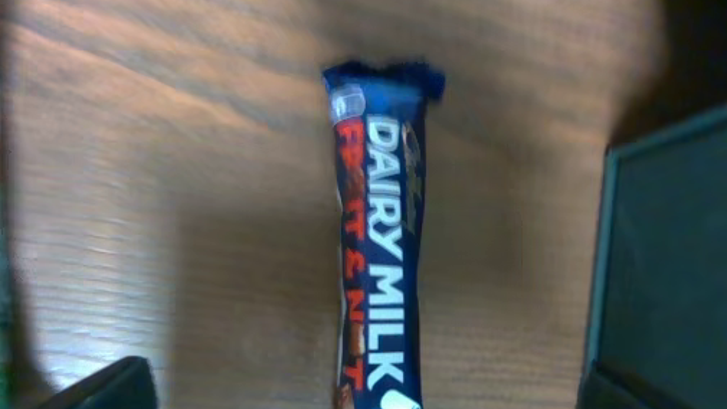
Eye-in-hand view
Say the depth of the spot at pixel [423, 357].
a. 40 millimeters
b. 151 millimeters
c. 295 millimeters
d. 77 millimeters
b
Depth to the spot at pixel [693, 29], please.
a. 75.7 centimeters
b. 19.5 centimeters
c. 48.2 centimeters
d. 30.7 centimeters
b
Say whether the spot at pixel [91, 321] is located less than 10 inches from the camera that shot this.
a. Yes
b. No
a
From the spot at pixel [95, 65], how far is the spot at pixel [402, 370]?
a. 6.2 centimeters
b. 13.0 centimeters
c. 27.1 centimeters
b
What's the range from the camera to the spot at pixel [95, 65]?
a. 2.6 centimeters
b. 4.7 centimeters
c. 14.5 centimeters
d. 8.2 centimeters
c
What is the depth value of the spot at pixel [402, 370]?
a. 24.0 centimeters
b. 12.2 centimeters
b
